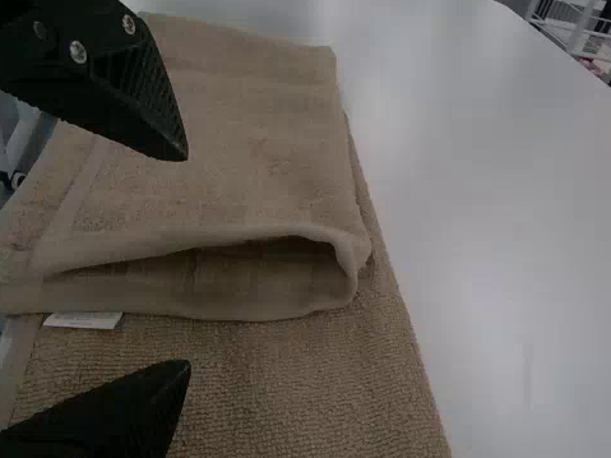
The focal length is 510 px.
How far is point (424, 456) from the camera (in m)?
0.193
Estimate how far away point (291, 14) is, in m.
0.580
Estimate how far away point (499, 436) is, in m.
0.227
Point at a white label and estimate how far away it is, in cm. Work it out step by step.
Location: (59, 319)
Edge pixels: (45, 321), (119, 321)
Size in pixels = 119 − 45 = 74 px
Real size ≈ 3.0 cm
Distance = focal length × real size ÷ size in pixels = 510 × 3.0 ÷ 74 = 20.7 cm
